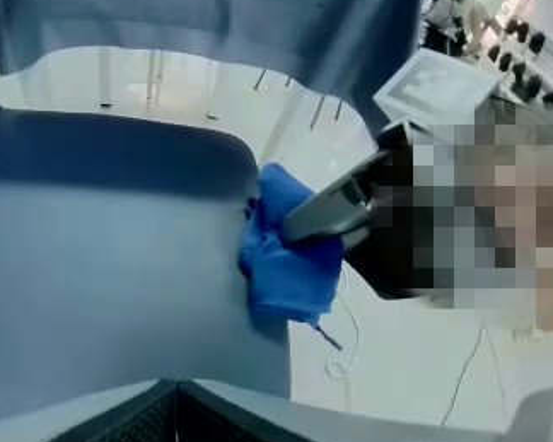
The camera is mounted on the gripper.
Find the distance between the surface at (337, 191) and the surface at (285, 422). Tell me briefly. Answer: Going straight from the surface at (337, 191) to the surface at (285, 422) covers 15.9 centimeters.
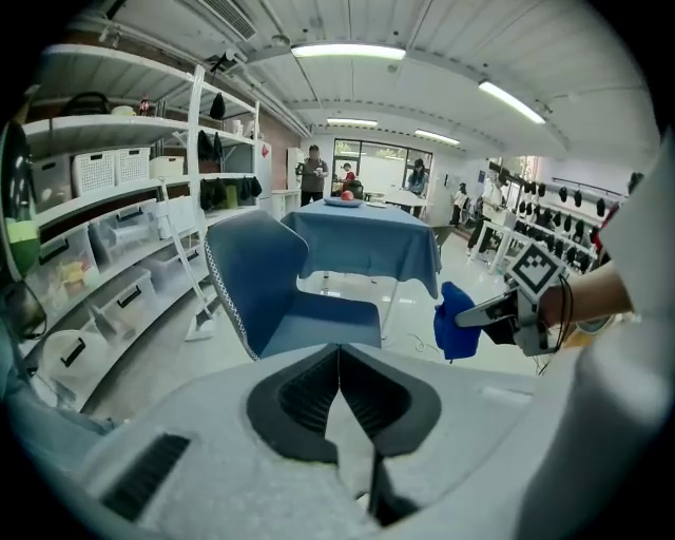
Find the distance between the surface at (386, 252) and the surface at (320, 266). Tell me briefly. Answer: Going straight from the surface at (386, 252) to the surface at (320, 266) covers 33.0 centimeters.
